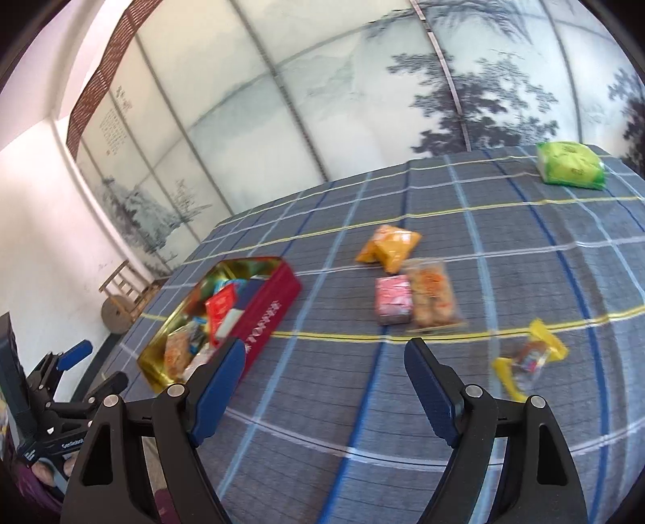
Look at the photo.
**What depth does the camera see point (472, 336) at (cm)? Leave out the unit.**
18.4

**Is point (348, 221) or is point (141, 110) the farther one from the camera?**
point (141, 110)

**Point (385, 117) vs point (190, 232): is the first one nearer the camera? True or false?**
true

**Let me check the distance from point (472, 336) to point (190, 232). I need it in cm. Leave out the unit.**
156.8

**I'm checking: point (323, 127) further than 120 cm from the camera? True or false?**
false

